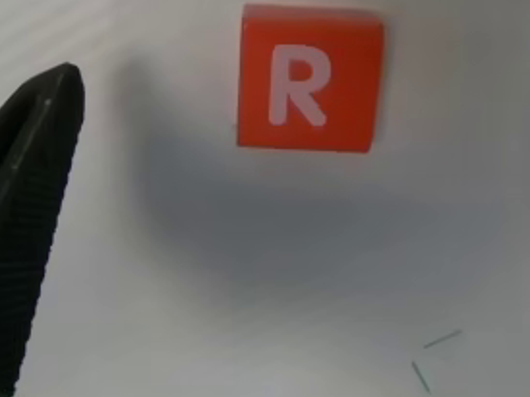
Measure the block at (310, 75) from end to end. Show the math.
Physical span ≈ 3.0 cm
Endpoints: (307, 150), (314, 9)
Span in pixels = √((314 − 307)² + (150 − 9)²) = 141 px
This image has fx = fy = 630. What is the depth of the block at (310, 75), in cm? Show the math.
Distance = focal length × physical span / span in pixels = 630 × 3.0 / 141 = 13.4 cm
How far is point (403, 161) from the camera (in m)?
0.154
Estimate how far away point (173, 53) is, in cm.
14.4
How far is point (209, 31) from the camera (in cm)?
14.2
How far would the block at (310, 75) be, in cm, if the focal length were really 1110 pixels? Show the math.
Distance = focal length × physical span / span in pixels = 1110 × 3.0 / 141 = 23.6 cm
